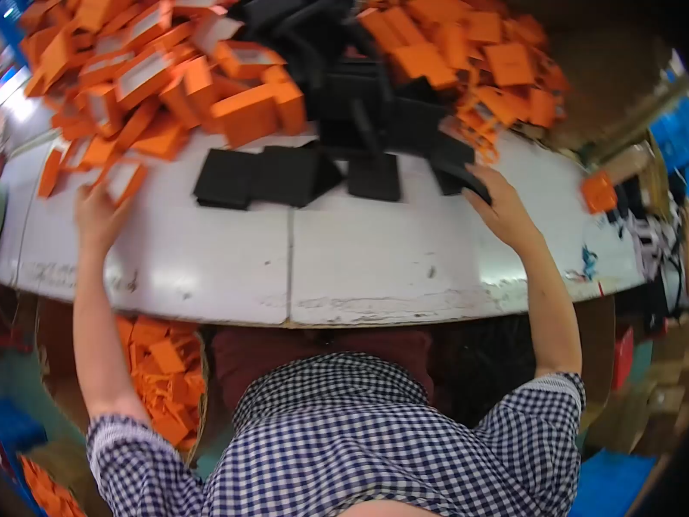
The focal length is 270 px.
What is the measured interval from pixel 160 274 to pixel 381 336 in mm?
416

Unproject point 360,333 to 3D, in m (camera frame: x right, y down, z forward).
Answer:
(0.032, 0.146, 0.508)

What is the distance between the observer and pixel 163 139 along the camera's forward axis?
0.333 m

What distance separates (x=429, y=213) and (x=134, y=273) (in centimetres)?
47.8

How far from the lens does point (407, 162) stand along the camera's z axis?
1.336 feet

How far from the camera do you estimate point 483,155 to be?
1.442ft

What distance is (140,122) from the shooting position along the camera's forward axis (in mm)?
302

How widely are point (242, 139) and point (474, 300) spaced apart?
0.458 metres

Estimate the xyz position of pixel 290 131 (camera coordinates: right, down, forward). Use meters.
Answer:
(-0.085, -0.207, 0.389)

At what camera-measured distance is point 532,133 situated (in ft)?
1.514

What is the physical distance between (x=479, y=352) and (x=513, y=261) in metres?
0.294

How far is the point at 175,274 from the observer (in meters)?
0.332

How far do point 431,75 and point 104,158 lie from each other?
23.80 inches

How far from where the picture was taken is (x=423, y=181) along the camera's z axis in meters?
0.411

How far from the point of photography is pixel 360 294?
1.199 feet

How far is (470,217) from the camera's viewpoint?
422 millimetres

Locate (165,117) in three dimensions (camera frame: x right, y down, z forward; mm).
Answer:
(-291, -233, 316)

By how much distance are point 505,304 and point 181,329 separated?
2.445 ft
